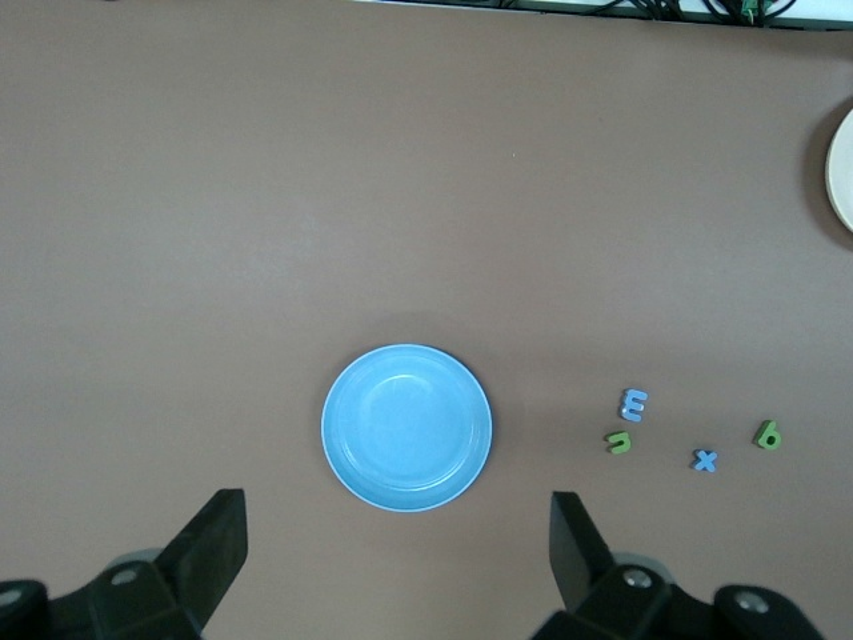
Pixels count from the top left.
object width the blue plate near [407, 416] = 19.9 centimeters
